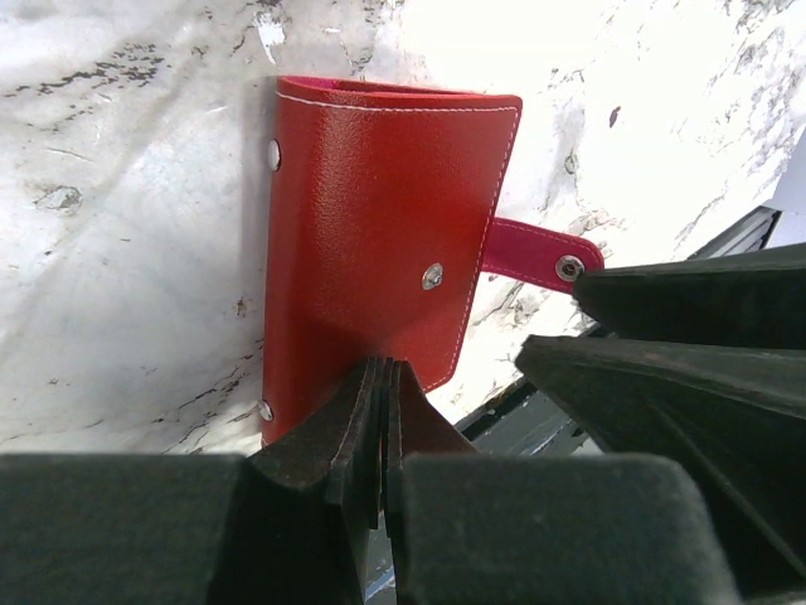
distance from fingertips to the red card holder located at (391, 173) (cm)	6
